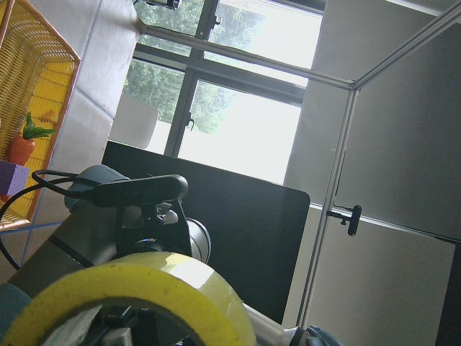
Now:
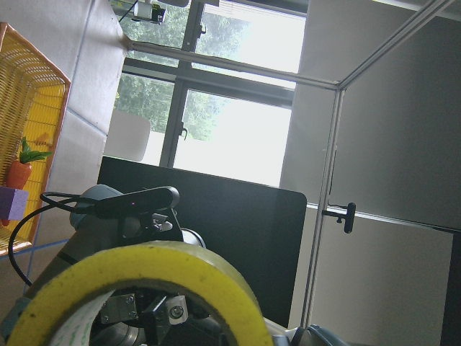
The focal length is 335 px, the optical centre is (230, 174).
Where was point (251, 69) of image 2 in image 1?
[263, 61]
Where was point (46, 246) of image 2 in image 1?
[44, 225]
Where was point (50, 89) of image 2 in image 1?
[58, 65]
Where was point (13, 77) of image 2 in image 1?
[21, 49]
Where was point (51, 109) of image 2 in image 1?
[58, 86]
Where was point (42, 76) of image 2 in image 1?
[51, 50]
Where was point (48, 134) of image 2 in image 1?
[54, 111]
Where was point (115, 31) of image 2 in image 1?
[129, 13]
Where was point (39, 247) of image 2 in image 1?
[38, 226]
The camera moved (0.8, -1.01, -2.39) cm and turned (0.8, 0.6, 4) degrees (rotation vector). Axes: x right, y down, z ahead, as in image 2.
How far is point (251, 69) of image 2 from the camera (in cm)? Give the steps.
In image 1: (263, 61)
Lens distortion: small
Corrected for the turn = (263, 61) rotated by (-0.8, -0.6, -4) degrees = (252, 64)
Parallax in y = 64 - 69 = -5 px, too small to triangulate
Depth by eye ≈ 136.3 cm
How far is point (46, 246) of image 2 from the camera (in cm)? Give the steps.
In image 1: (44, 225)
Lens distortion: small
Corrected for the turn = (44, 225) rotated by (-0.8, -0.6, -4) degrees = (43, 243)
Parallax in x = 43 - 46 = -3 px, too small to triangulate
Depth by eye ≈ 99.2 cm
